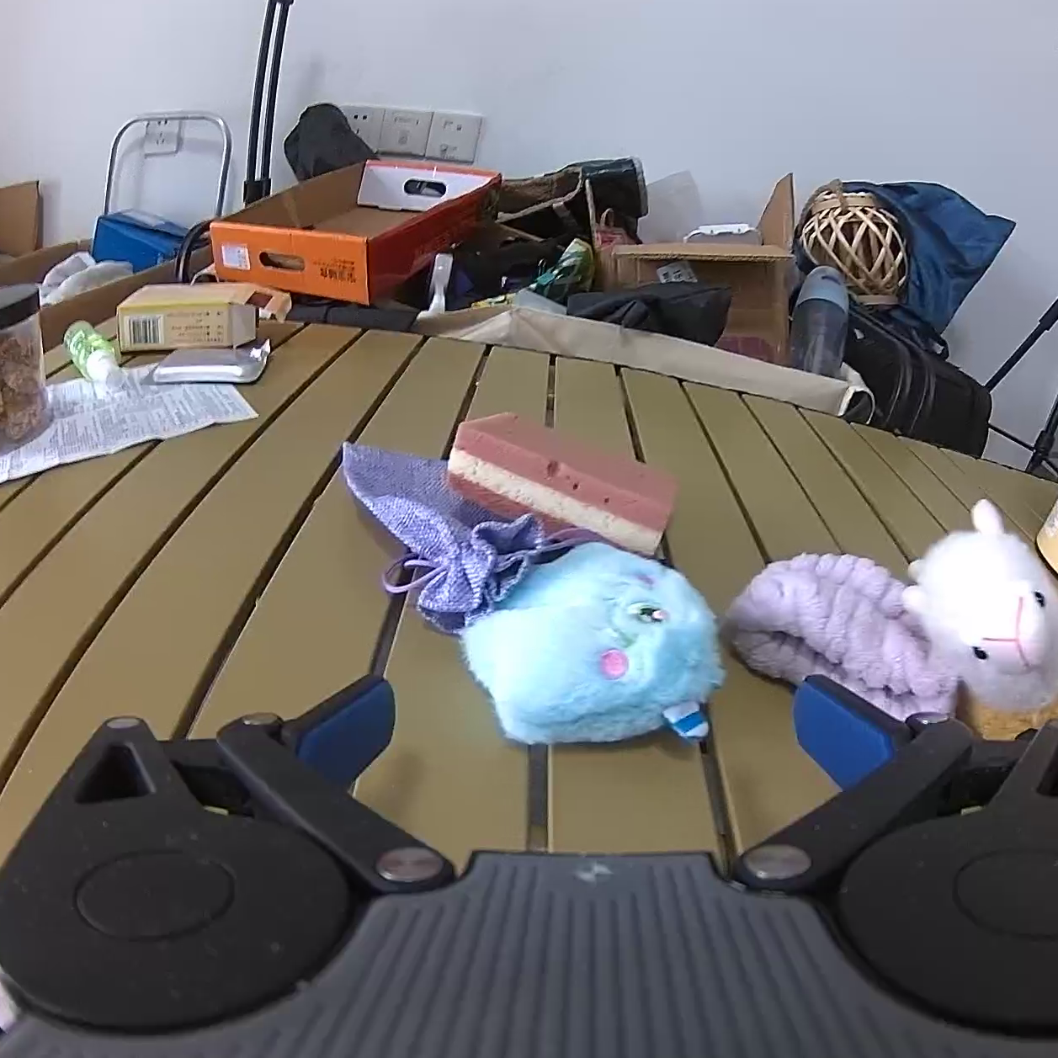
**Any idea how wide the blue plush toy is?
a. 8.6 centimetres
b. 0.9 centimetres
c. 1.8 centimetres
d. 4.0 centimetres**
a

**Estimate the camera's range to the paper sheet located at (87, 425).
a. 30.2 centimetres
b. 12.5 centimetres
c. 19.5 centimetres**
a

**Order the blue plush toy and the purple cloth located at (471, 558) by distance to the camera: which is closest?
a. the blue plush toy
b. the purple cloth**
a

